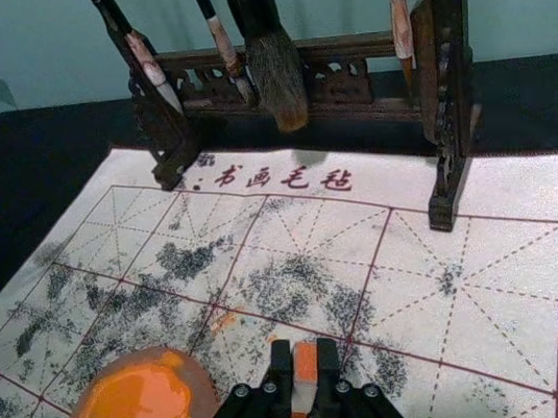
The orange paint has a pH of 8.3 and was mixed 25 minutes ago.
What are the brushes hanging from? The brushes are hanging from a dark, carved stand.
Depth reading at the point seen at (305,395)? ~14.5 cm
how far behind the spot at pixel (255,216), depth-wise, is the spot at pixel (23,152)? ~25.6 cm
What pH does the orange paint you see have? The orange paint has a pH of 8.3.
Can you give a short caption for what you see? Calligraphy brushes hanging over a gridded mat
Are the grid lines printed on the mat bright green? No, they are dark red.
